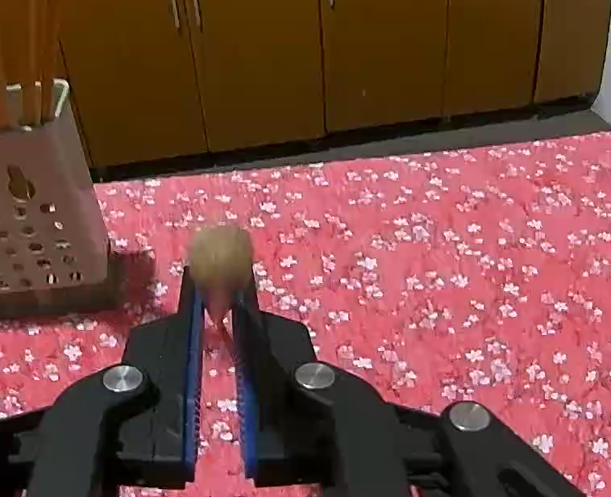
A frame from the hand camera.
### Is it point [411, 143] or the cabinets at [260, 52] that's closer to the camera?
the cabinets at [260, 52]

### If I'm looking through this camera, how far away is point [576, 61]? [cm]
158.4 cm

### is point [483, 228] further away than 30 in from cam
no

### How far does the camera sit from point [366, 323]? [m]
0.311 m

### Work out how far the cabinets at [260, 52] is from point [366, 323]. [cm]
121.6 cm

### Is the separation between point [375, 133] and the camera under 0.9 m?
no

